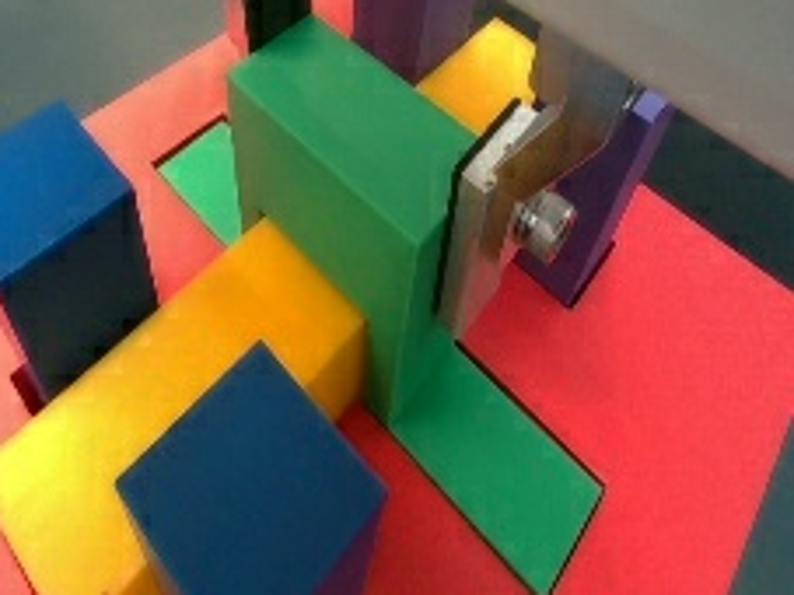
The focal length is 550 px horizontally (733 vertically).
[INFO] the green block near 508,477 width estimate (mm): 31
